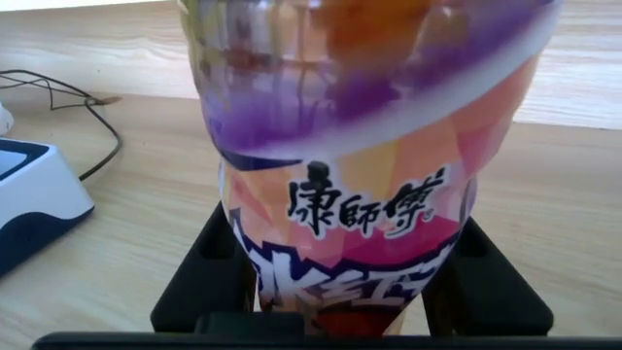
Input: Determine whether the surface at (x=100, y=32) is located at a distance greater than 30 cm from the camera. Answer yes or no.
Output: Yes.
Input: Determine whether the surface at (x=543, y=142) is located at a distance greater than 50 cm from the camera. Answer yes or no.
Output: No.
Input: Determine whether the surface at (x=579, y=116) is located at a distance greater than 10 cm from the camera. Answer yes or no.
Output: Yes.
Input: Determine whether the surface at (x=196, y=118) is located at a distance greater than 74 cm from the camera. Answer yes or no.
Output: No.
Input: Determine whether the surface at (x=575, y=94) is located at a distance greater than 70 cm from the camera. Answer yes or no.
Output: No.
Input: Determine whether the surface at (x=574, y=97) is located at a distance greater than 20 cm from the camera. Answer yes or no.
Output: Yes.
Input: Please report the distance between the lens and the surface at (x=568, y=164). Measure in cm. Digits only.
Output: 25.9
